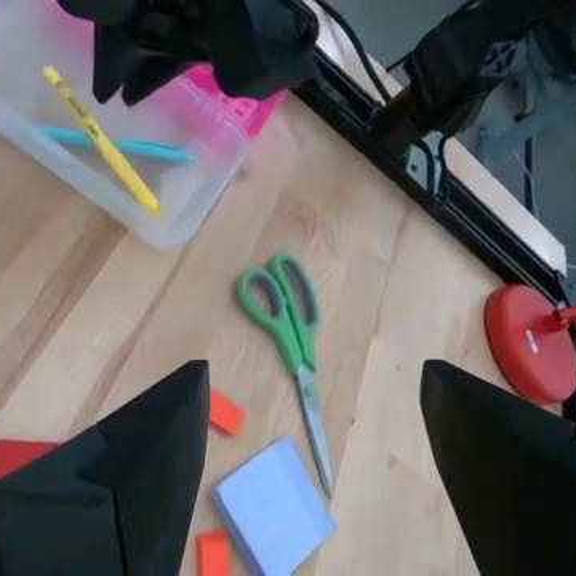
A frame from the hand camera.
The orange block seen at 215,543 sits 0.26 m from the gripper's fingertips.
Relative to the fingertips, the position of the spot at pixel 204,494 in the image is lower.
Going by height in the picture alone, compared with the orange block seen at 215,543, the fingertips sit higher.
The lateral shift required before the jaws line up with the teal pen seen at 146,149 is 0.10 m left.
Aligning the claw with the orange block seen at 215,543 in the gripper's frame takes 0.04 m left and 0.20 m down.
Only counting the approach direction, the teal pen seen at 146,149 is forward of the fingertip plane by 0.32 m.
